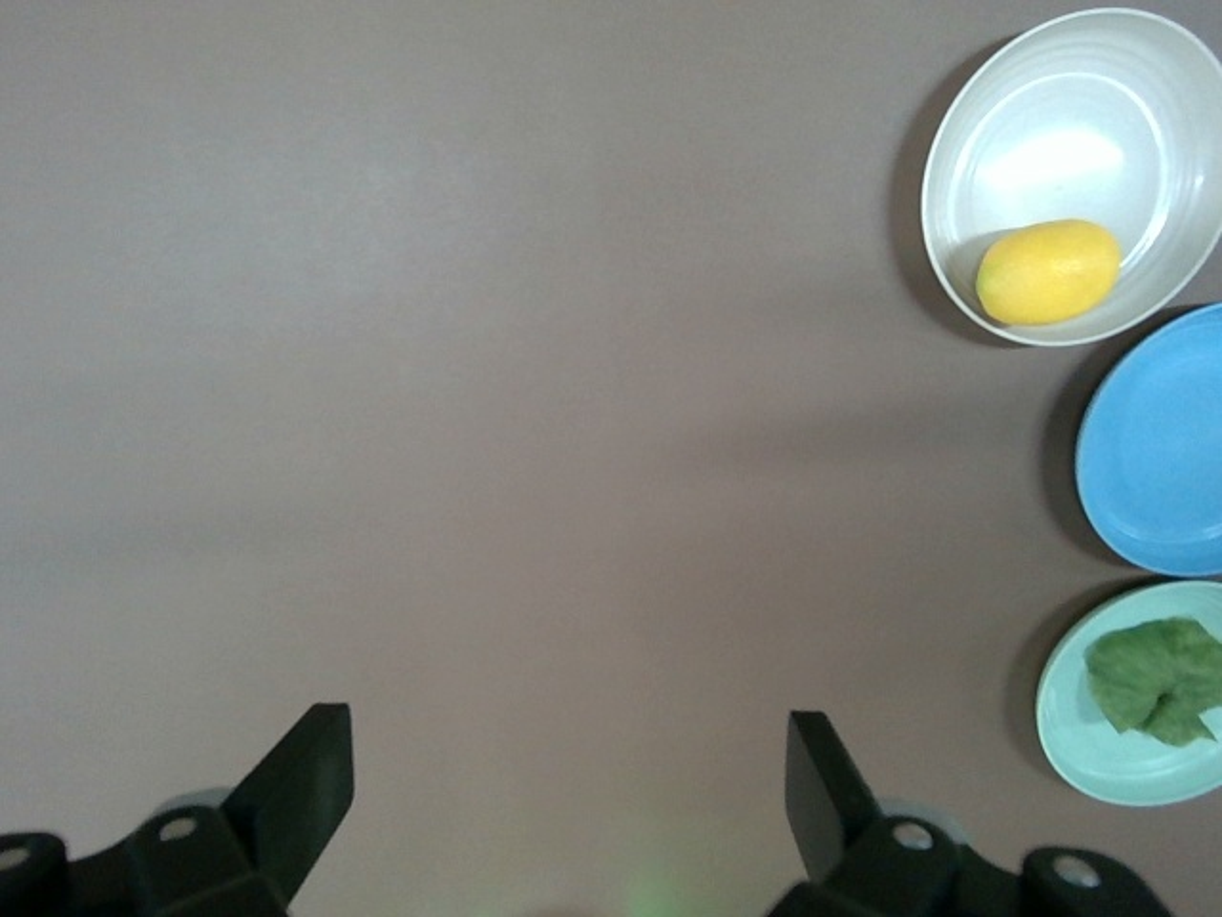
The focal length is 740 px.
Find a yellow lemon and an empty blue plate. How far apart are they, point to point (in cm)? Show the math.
Yellow lemon: at (1049, 268), depth ~ 43.7 cm
Empty blue plate: at (1165, 449), depth ~ 52.4 cm
Difference across the image ~ 17.2 cm
Depth difference = 52.4 - 43.7 = 8.7 cm
Straight-line distance = sqrt(difference across the image**2 + depth difference**2) = sqrt(17.2**2 + 8.7**2) = 19.3 cm
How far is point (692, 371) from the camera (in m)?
0.516
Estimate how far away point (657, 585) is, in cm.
56.3
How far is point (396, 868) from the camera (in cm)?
63.8
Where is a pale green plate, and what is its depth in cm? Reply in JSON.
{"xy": [1127, 767], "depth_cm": 59.8}
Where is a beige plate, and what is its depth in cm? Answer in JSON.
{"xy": [1070, 134], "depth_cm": 46.9}
